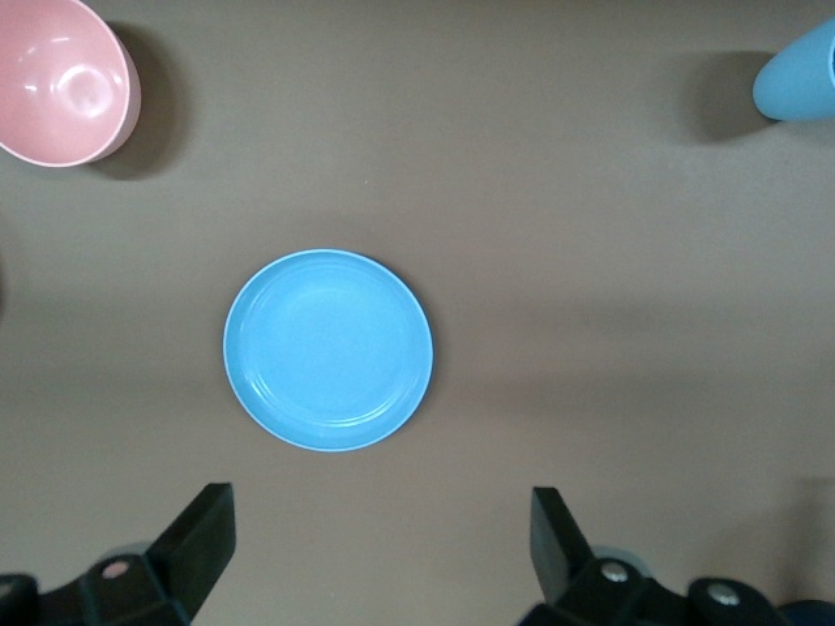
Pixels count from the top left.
Q: How far forward until the jaws are level with the blue plate at x=328, y=350?
A: 33.8 centimetres.
Q: Determine if the blue plate at x=328, y=350 is positioned left of the end effector.
A: Yes.
